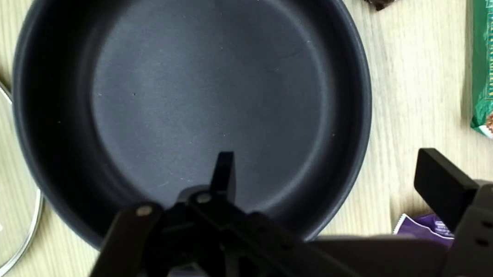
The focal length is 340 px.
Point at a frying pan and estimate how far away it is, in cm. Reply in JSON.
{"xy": [188, 60], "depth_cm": 30.7}
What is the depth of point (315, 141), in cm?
30.5
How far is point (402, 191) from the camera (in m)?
0.305
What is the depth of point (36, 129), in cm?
28.3
